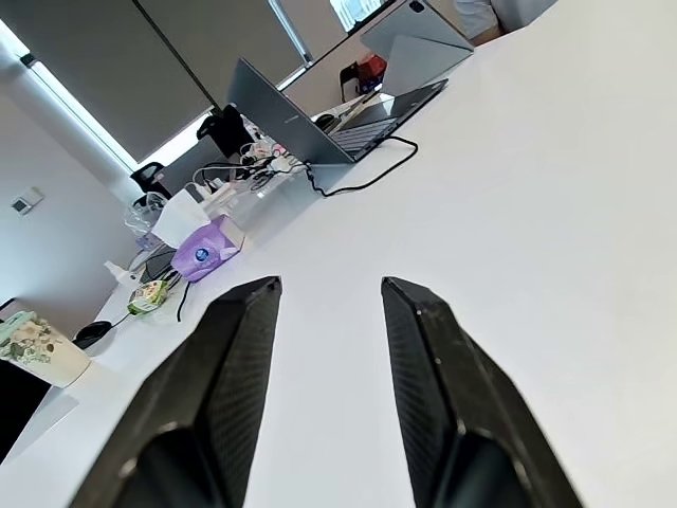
Seen from the camera, the spot at (280, 111) lies at a depth of 54.7 centimeters.
The spot at (508, 314) is at a depth of 18.9 centimeters.
Between the spot at (462, 210) and the spot at (253, 415), the object deeper in the scene is the spot at (462, 210).
Between the spot at (487, 210) and the spot at (26, 363), the one that lies farther from the camera is the spot at (26, 363).
Looking through the camera, the spot at (617, 84) is about 30.2 centimeters away.
Going straight from the spot at (280, 111) to the spot at (253, 415) covers 57.1 centimeters.
